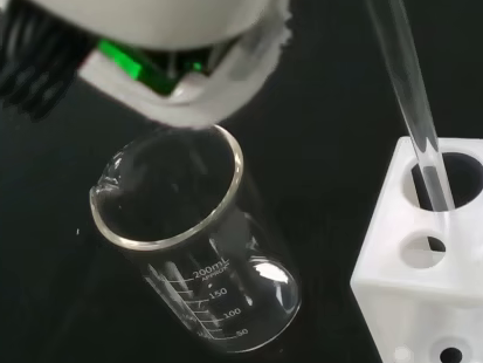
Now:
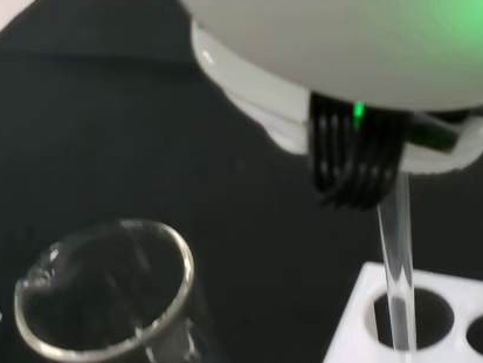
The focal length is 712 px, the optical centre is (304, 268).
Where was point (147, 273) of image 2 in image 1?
[202, 170]
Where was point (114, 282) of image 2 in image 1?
[173, 182]
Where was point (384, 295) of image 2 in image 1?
[416, 164]
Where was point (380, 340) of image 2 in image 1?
[421, 205]
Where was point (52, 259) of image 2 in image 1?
[117, 166]
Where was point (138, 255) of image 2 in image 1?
[192, 155]
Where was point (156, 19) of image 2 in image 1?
out of view
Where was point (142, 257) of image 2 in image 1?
[195, 155]
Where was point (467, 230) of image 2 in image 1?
out of view
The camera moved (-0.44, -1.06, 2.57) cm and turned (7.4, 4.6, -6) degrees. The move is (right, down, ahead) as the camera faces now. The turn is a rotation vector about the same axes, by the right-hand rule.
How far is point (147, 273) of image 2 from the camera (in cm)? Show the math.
Same point in image 1: (202, 170)
Lens distortion: small
Without the rotation = (202, 170) rotated by (-7.4, -4.6, 6) degrees = (150, 249)
Disparity in y = 249 - 273 = -24 px
Pixels from centre = 249 - 268 = -19 px
Depth = (focal length * move down - pixels from centre * move ahead) / disparity = (712 * (-1.06) - (-19) * 2.57) / (-24) = (-754.72 - (-48.83)) / (-24) = -705.89 / (-24) = 29.4 cm
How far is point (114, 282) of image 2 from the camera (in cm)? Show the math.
Same point in image 1: (173, 182)
Lens distortion: small
Without the rotation = (173, 182) rotated by (-7.4, -4.6, 6) degrees = (119, 257)
Disparity in y = 257 - 282 = -25 px
Pixels from centre = 257 - 268 = -11 px
Depth = (focal length * move down - pixels from centre * move ahead) / disparity = (712 * (-1.06) - (-11) * 2.57) / (-25) = (-754.72 - (-28.27)) / (-25) = -726.45 / (-25) = 29.1 cm
